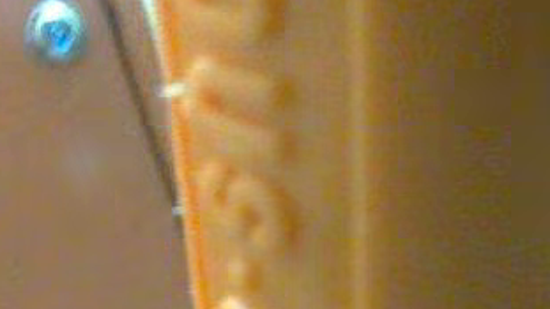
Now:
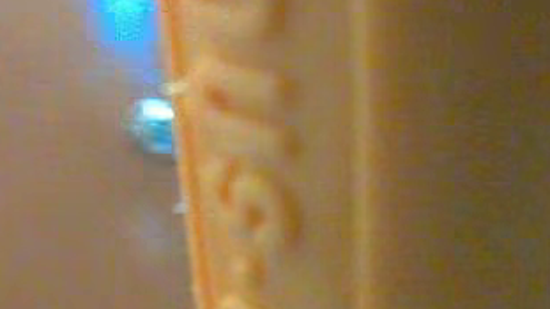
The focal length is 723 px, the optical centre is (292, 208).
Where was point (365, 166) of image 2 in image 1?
moved
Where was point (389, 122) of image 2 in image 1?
moved
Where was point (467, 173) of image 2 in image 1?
moved
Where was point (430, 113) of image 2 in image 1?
moved
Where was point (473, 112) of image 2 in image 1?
moved
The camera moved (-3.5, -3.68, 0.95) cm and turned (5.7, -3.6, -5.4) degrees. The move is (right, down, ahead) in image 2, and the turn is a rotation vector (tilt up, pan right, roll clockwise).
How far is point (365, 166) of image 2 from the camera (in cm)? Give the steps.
In image 1: it moved, so can't triangulate
Estimated depth ≈ 5.0 cm
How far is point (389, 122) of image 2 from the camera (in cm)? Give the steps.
In image 1: it moved, so can't triangulate
Estimated depth ≈ 4.8 cm
